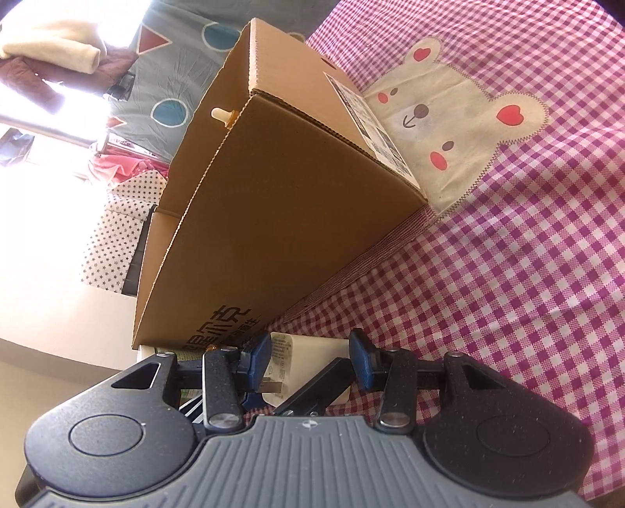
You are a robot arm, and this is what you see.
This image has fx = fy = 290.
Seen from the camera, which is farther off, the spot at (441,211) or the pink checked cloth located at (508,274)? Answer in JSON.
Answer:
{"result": "spot at (441,211)"}
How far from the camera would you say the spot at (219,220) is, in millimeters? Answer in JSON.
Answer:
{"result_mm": 133}
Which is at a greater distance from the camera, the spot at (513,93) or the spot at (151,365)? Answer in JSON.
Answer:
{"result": "spot at (513,93)"}
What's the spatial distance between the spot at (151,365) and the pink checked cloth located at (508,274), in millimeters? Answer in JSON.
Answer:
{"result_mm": 141}
